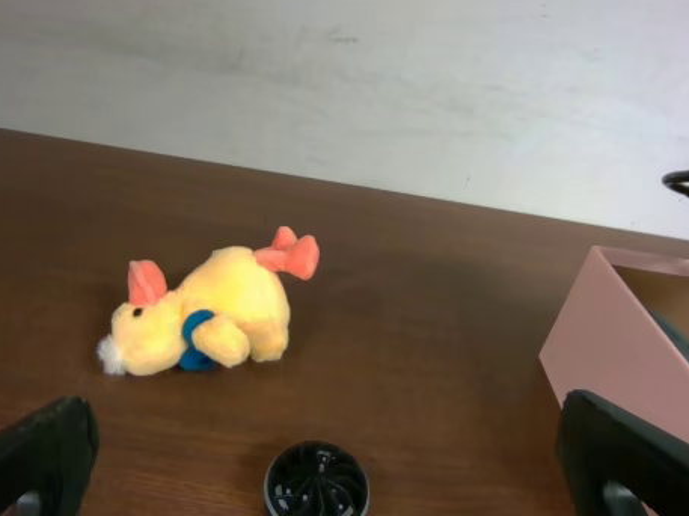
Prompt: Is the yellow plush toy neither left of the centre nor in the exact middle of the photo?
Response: no

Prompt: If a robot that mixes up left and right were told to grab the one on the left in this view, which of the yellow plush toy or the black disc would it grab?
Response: the black disc

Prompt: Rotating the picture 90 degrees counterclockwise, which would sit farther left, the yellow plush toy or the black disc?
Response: the yellow plush toy

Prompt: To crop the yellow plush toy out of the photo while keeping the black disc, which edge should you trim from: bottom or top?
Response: top

